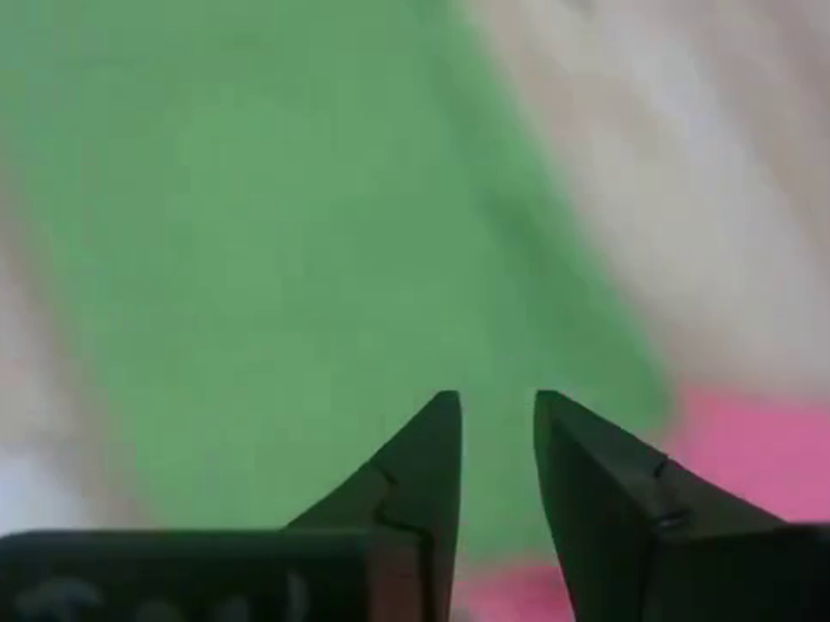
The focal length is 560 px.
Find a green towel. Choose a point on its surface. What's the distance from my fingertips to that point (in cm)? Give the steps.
Where the fingertips would meet: pixel (497, 408), depth: about 10.9 cm
Green towel: pixel (293, 215), depth: about 18.2 cm
Ahead = object depth - fingertip depth = 18.2 - 10.9 = 7.3 cm
Right of the fingertips: about -6.0 cm
Down from the fingertips: about -5.1 cm
Straight-line distance = sqrt(ahead^2 + right^2 + down^2) = sqrt(7.3^2 + (-6.0)^2 + (-5.1)^2) = 10.7 cm
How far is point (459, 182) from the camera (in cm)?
17.9
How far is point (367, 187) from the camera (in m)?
0.181
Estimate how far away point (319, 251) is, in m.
0.181
